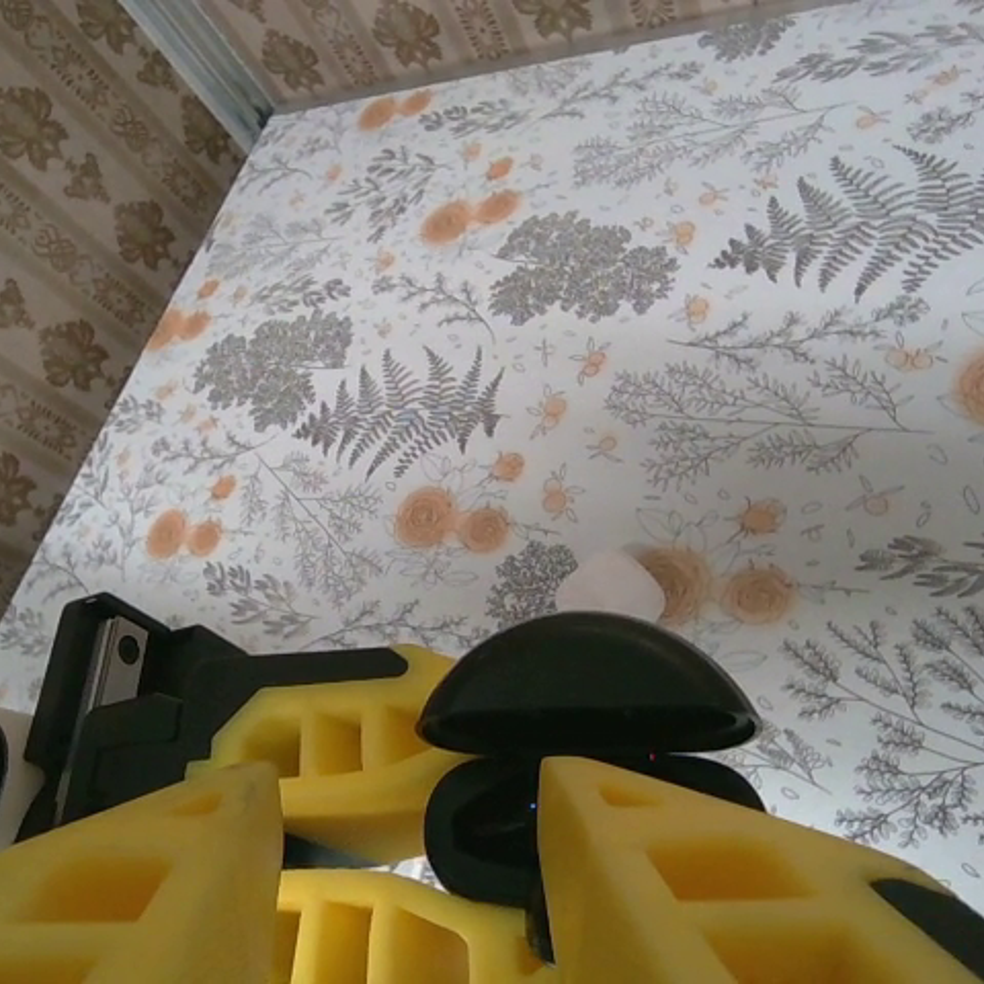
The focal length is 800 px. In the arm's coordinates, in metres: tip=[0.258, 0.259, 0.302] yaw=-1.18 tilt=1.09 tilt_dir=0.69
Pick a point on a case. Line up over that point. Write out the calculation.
Case: at (589, 708)
Where the gripper would land: (513, 834)
Gap right in the image ≈ 0.018 m
Gap up in the image ≈ 0.012 m
Image right, in the arm's axes = (cos(yaw), sin(yaw)) = (cos(-1.18), sin(-1.18)) = (0.381, -0.925)
Image up, in the arm's axes = (-sin(yaw), cos(yaw)) = (0.925, 0.381)
Move = gap right × image right + gap up × image up = 0.018 × (0.381, -0.925) + 0.012 × (0.925, 0.381) = (0.018, -0.012) m
Target = tip + move = (0.258, 0.259) + (0.018, -0.012) = (0.276, 0.247) m
Distance to move = √(0.018² + (-0.012)²) = 0.022 m
Lined up to begin with (within 0.02 m)? 0.022 ≥ 0.02, so no
